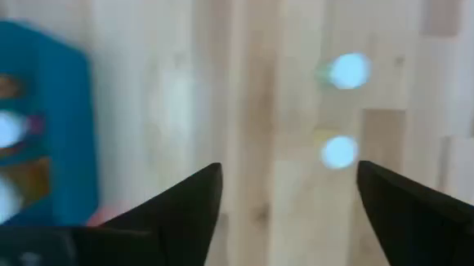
the blue bin seen at (47, 64) range from camera ... 199 mm.
required lateral move for the blue bin seen at (47, 64) ... Left.
gripper line to the blue bin seen at (47, 64), vertical (wrist cam) ... Up 33 mm.
